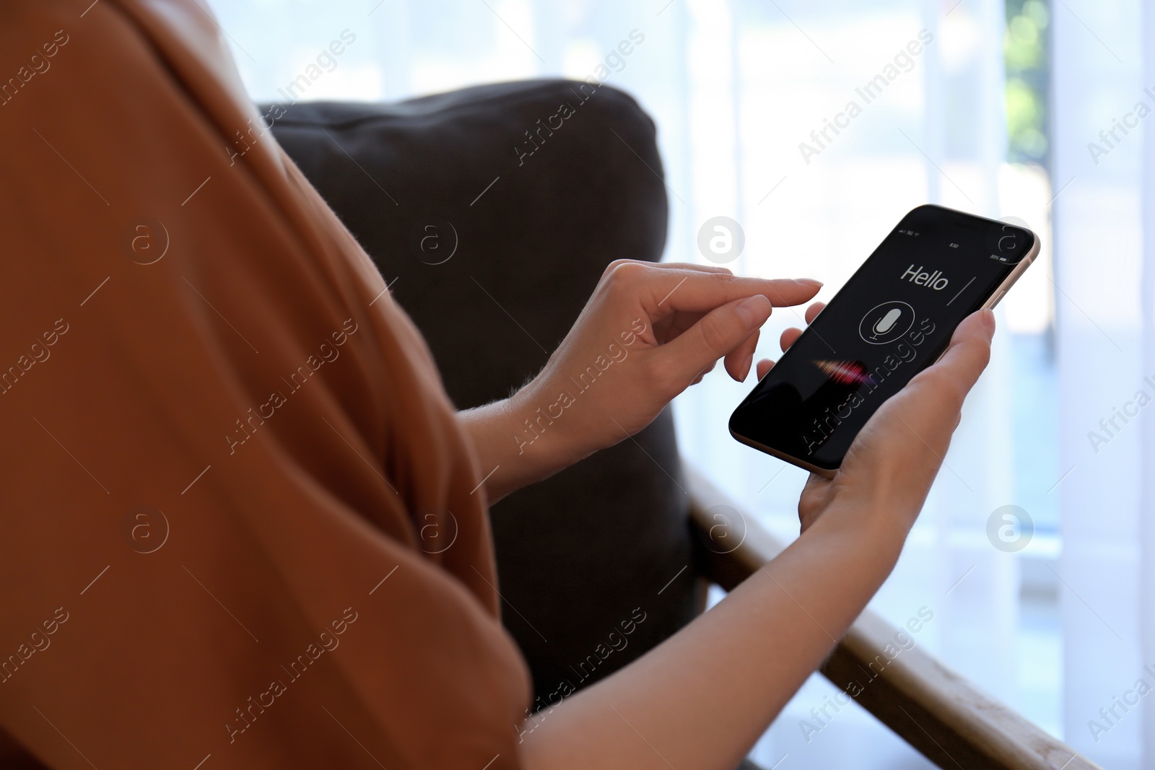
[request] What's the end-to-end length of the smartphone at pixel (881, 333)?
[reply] approx. 13.0 centimeters
